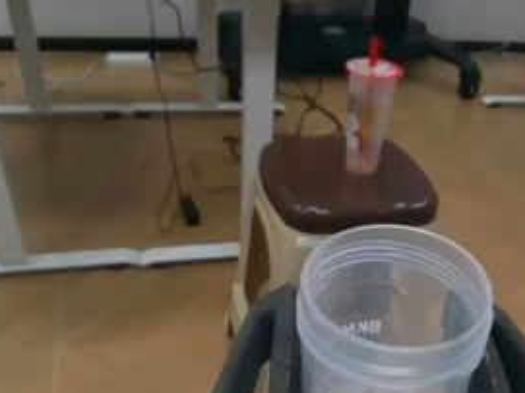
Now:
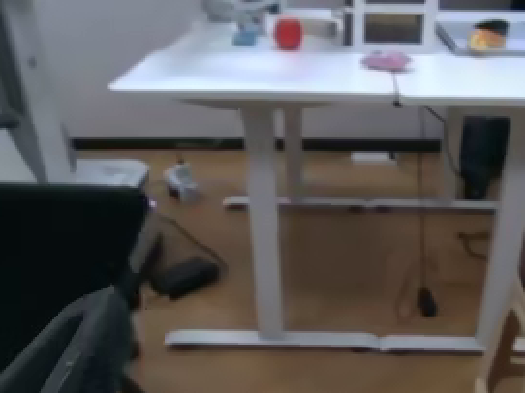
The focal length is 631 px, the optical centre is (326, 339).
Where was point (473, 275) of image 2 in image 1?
[236, 178]
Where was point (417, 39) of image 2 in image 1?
out of view
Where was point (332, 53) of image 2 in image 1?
out of view
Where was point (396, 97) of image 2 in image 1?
out of view
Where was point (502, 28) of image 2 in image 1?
out of view
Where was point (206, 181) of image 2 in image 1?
out of view
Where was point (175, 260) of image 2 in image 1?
out of view
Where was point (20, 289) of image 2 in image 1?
out of view
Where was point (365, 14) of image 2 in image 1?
out of view
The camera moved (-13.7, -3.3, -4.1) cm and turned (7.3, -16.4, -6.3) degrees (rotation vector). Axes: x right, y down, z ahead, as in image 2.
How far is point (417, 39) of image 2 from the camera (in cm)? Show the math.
Match in image 1: out of view, so can't triangulate
Depth ≈ 159.4 cm
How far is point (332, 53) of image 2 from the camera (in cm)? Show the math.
Match in image 1: out of view, so can't triangulate
Depth ≈ 155.8 cm
